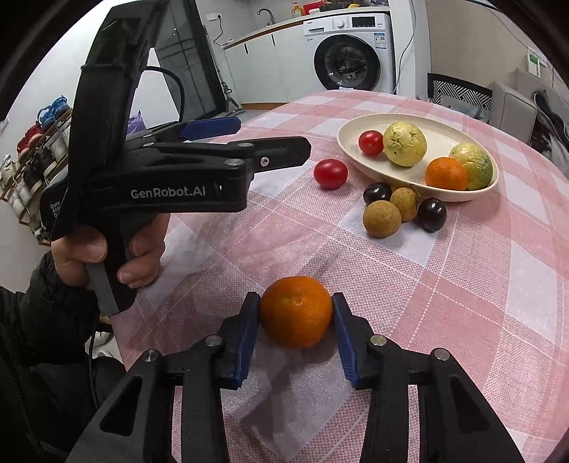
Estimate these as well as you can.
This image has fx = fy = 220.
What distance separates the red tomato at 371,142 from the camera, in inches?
8.2 inches
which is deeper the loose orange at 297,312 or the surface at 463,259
the surface at 463,259
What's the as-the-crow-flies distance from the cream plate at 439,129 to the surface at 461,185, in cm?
16.5 centimeters
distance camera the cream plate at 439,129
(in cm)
23.2 centimeters
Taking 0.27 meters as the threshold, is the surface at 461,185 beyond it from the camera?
nope
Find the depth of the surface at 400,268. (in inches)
5.5 inches
